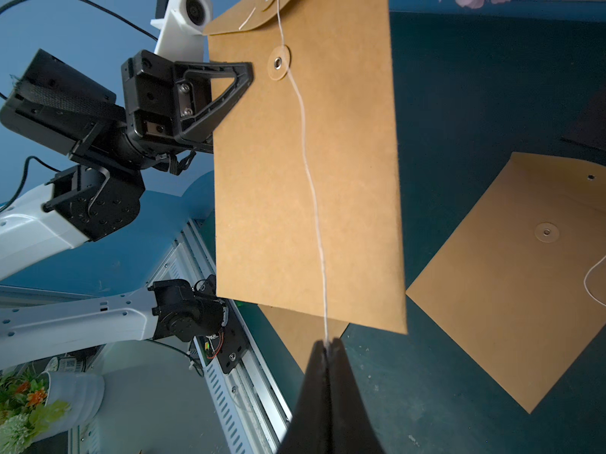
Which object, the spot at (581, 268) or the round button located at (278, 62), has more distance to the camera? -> I think the spot at (581, 268).
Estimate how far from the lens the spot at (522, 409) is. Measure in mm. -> About 268 mm from the camera.
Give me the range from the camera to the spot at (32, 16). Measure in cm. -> Estimated at 44.0 cm.
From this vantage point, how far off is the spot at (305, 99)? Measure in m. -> 0.176 m, roughly.
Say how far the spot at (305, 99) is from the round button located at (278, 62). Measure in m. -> Roughly 0.042 m in a straight line.
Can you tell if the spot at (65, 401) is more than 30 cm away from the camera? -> Yes
